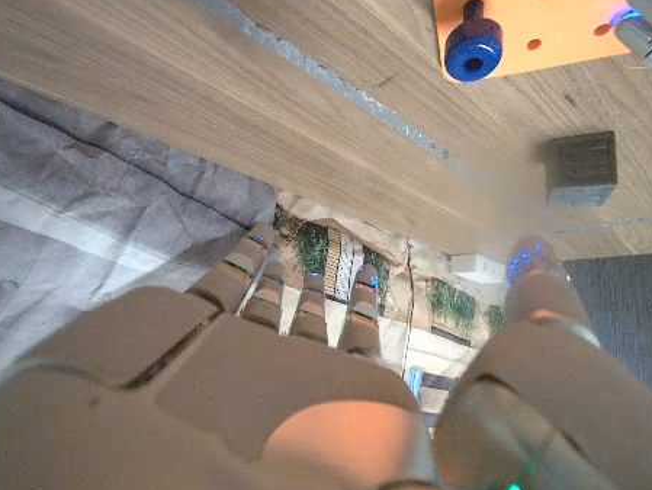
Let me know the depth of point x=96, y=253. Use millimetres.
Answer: ~408 mm
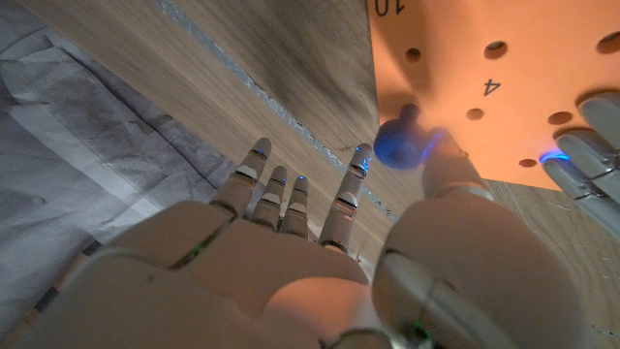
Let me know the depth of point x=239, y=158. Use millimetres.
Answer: ~419 mm
